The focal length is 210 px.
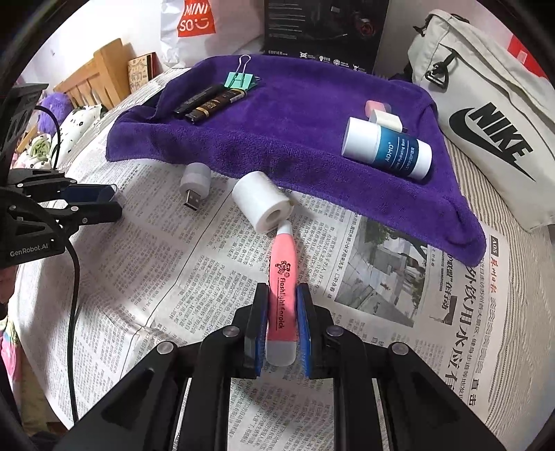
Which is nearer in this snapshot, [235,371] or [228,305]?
[235,371]

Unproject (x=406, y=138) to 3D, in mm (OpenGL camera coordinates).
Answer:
(101, 79, -139)

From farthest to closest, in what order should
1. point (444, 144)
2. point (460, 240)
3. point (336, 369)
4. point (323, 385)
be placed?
point (444, 144), point (460, 240), point (323, 385), point (336, 369)

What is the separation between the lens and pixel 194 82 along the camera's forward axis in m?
0.224

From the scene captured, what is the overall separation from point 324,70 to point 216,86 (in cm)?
14.8

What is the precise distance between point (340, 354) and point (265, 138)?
131 mm

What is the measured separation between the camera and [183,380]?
0.200ft

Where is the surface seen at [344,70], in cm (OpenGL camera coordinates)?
(8.4, 22.4, -21.5)

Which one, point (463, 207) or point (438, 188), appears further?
point (438, 188)

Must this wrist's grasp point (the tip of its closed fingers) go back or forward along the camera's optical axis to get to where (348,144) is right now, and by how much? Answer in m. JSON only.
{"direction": "forward", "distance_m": 0.020}

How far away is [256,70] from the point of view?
24.3 cm

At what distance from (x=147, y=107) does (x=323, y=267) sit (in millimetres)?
259

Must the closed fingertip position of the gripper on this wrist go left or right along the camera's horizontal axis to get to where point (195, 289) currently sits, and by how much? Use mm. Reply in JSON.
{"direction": "left", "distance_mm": 56}

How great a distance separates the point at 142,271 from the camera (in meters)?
0.127

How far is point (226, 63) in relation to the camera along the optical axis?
242 mm

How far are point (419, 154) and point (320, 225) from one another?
103mm

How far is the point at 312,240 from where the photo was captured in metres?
0.143

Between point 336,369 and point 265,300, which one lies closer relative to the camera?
point 336,369

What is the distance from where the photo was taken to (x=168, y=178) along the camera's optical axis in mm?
168

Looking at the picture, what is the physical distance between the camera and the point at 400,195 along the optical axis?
0.122 meters

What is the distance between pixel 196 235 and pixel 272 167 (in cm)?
7.2

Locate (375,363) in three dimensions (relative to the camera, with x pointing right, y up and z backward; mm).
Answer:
(35, -48, -65)

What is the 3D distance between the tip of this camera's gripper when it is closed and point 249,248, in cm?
3.8

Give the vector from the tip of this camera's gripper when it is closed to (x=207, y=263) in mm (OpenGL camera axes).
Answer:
(-50, 18, -4)

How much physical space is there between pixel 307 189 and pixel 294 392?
13.4 cm

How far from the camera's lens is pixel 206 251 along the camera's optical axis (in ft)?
0.450

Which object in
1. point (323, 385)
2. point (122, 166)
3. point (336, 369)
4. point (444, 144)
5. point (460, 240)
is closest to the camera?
point (336, 369)
